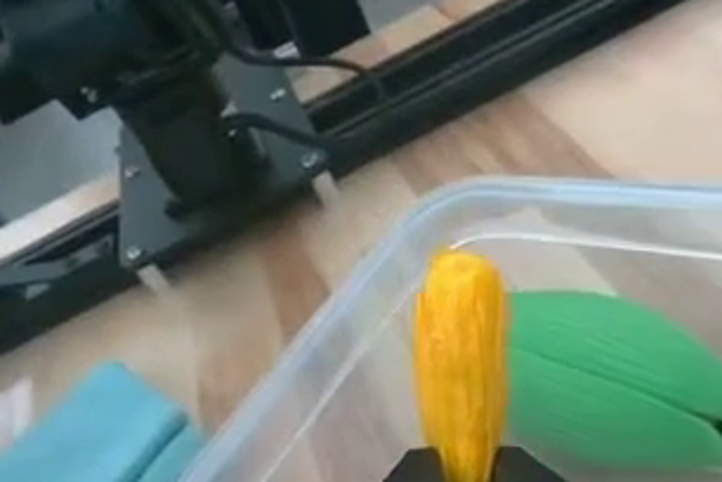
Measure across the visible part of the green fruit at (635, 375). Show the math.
True span ≈ 4.7 cm
Edge pixels: (635, 303), (635, 466)
Apparent span = 466 - 303 = 163 px
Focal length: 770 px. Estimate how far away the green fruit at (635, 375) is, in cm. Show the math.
Distance = focal length · true span / apparent span = 770 · 4.7 / 163 = 22.2 cm
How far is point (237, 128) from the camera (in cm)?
41.8
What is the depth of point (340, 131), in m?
0.434
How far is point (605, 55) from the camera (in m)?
0.422
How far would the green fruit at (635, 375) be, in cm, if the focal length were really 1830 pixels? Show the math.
Distance = focal length · true span / apparent span = 1830 · 4.7 / 163 = 52.8 cm
